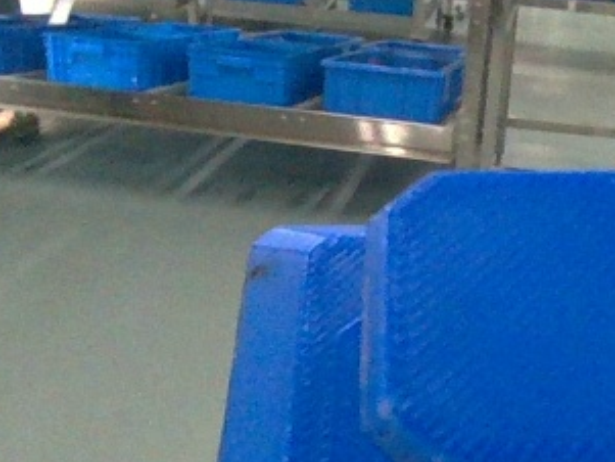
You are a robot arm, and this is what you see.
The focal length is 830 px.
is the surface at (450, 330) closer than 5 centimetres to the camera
no
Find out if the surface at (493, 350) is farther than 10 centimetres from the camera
no
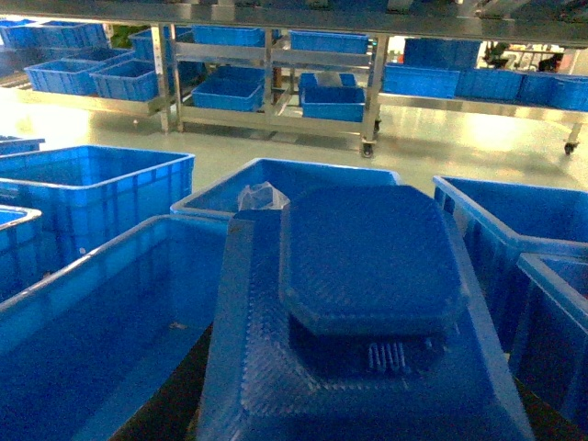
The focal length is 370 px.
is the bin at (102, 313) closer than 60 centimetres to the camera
yes
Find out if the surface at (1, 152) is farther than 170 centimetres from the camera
no
